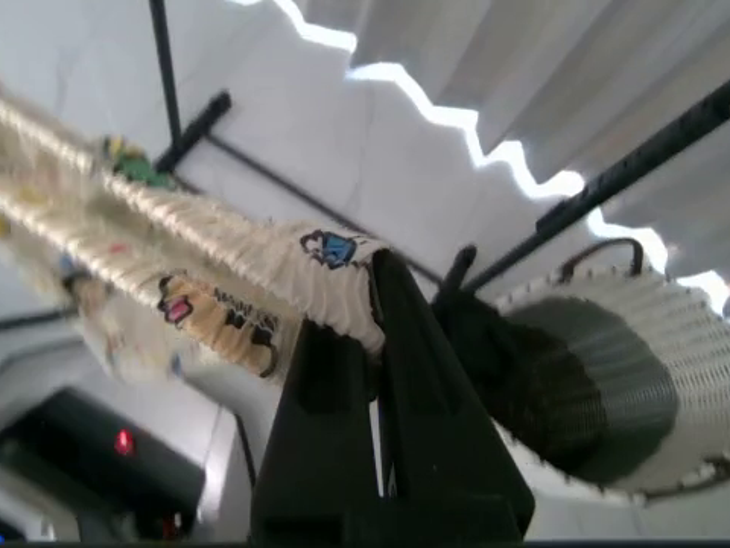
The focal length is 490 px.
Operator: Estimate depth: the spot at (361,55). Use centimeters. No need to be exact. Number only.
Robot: 133
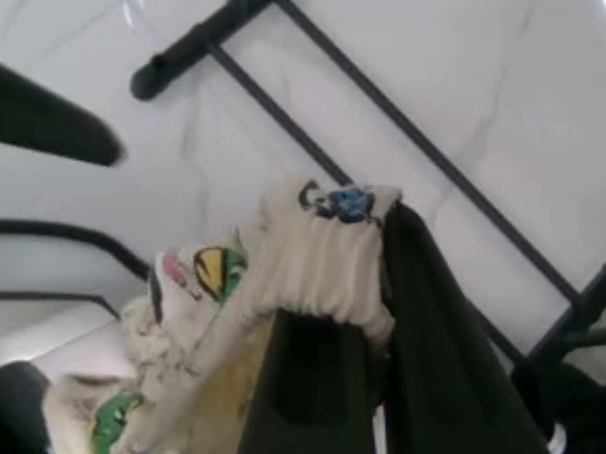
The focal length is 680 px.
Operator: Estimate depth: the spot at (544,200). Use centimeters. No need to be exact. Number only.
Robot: 111
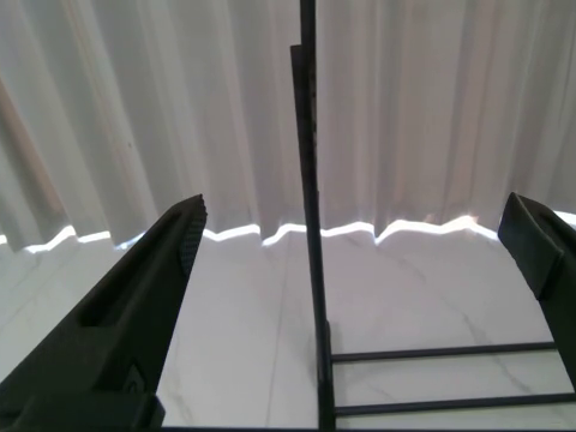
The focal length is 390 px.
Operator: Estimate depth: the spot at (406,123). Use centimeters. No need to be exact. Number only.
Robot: 114
